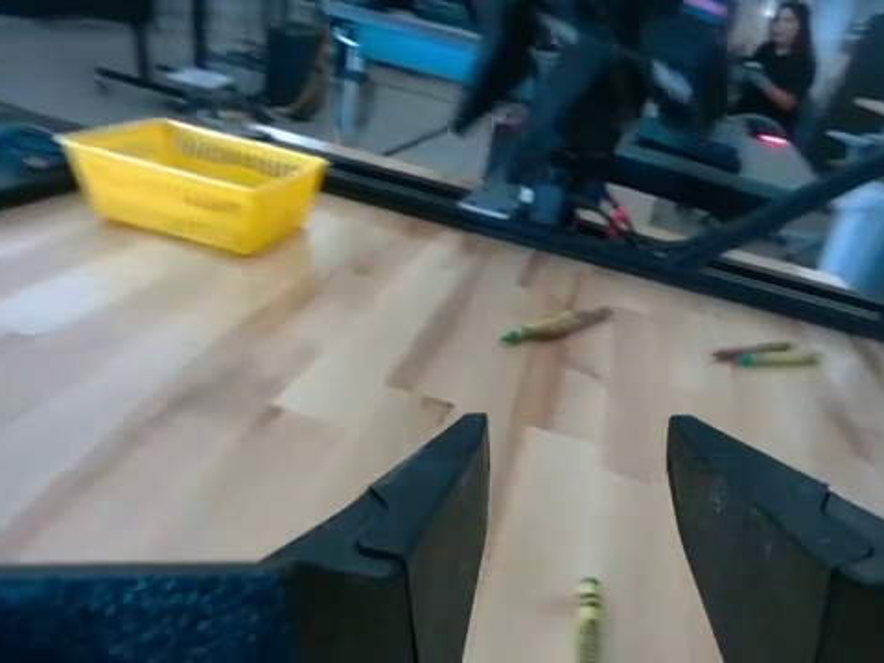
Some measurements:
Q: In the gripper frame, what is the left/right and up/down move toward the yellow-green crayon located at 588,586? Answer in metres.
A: 0.015 m right / 0.124 m down
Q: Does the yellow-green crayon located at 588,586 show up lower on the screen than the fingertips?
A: yes
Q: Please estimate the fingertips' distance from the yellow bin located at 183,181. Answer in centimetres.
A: 41.0 cm
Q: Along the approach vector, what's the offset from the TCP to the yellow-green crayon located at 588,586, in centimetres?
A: 9.8 cm
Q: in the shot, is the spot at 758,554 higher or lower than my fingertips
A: lower
